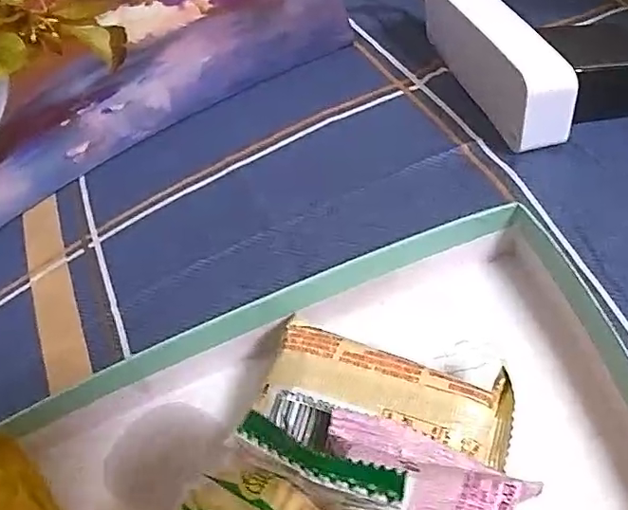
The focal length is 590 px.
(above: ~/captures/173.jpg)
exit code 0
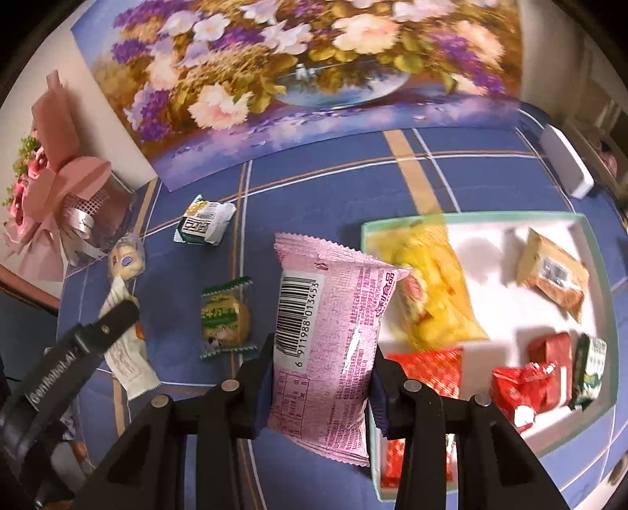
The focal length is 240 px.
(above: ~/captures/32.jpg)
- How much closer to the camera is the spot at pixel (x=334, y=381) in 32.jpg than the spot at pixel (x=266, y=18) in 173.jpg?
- 25.1cm.
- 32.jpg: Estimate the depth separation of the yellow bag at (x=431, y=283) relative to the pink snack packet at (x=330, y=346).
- Around 6.7cm.
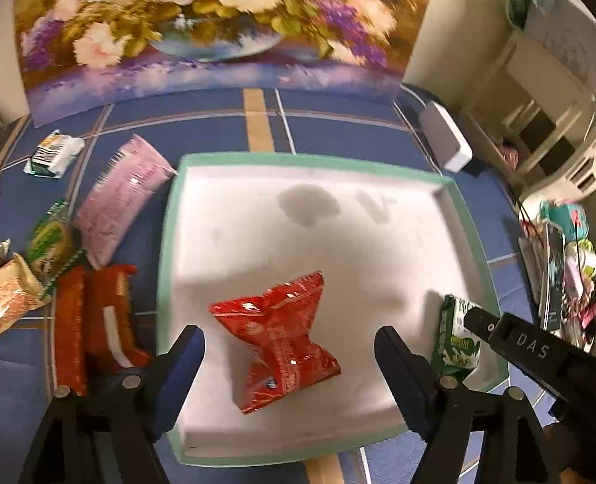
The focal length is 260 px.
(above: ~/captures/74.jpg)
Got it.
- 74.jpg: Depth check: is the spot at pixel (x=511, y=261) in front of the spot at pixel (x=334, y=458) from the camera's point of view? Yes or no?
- No.
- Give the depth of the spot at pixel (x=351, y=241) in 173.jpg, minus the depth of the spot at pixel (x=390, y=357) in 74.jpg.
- 18.3cm.
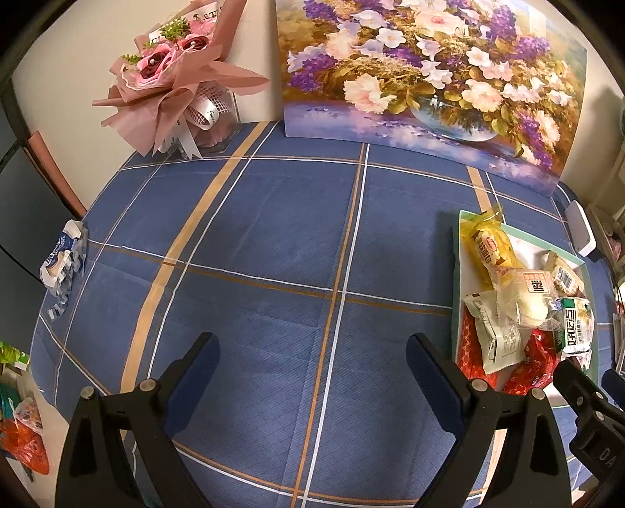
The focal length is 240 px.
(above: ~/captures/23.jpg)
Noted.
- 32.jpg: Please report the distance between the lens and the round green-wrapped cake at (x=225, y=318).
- Around 21.0cm.
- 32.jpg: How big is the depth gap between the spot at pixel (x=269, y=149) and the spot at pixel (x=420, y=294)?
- Around 14.7cm.
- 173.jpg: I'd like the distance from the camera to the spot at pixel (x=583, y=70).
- Around 26.0cm.
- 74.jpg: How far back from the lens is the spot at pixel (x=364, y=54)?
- Around 29.8cm.
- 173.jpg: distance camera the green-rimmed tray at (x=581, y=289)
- Around 20.2cm.
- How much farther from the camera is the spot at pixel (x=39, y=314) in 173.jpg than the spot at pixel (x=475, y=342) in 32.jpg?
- 12.6cm.
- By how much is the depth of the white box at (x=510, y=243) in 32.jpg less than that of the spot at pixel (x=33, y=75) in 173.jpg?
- 11.6cm.
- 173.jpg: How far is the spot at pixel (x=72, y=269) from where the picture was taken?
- Around 30.6cm.
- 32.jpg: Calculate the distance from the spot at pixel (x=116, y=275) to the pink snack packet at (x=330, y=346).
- Around 34.5cm.
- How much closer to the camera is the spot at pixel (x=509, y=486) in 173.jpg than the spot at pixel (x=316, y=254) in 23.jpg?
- 13.9cm.
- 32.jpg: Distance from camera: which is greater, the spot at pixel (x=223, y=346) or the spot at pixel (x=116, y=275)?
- The spot at pixel (x=116, y=275).
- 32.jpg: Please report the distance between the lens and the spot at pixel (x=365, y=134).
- Around 28.4cm.
